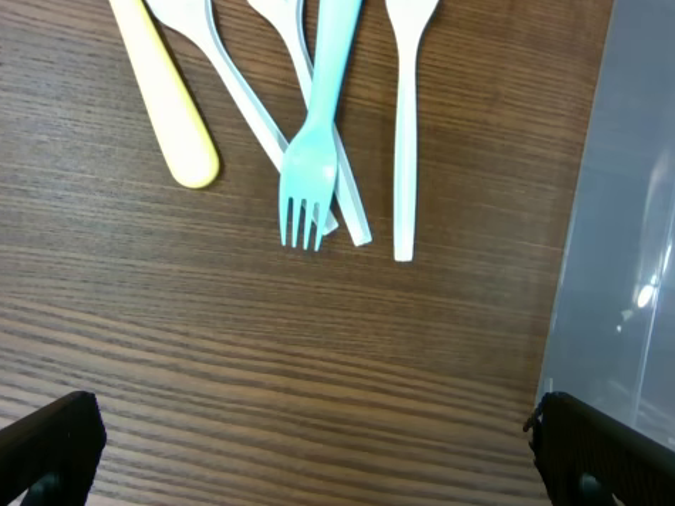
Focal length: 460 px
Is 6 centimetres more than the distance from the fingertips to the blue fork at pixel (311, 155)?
Nope
